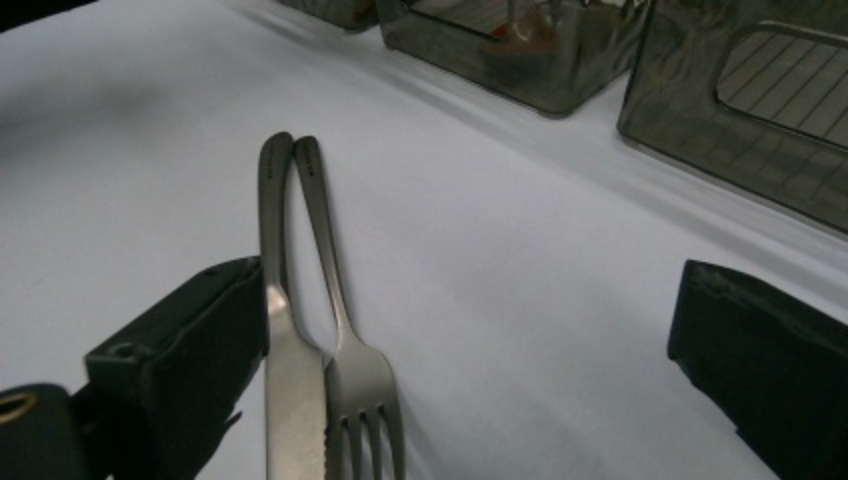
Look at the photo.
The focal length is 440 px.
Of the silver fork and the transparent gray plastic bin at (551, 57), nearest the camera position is the silver fork.
